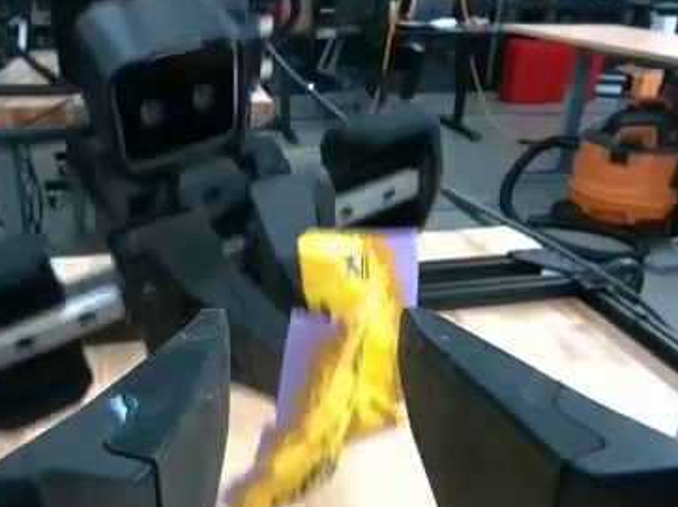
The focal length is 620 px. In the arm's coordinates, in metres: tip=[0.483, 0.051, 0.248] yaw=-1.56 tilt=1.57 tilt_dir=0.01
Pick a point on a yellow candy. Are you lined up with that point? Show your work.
Yellow candy: pixel (341, 363)
Going straight down, the gripper lands: below the picture
Error right in the picture ~ 0.005 m
Error up in the picture ~ 0.020 m
Picture right, in the arm's axes = (cos(yaw), sin(yaw)) = (cos(-1.56), sin(-1.56)) = (0.011, -1.000)
Picture up, in the arm's axes = (-sin(yaw), cos(yaw)) = (1.000, 0.011)
Move = error right * picture right + error up * picture up = 0.005 * (0.011, -1.000) + 0.020 * (1.000, 0.011) = (0.020, -0.005) m
Goal = tip + move = (0.483, 0.051) + (0.020, -0.005) = (0.503, 0.046) m
Length of the move = sqrt(0.020**2 + (-0.005)**2) = 0.021 m
Lined up (within 0.02 m)? 0.021 >= 0.02, so no
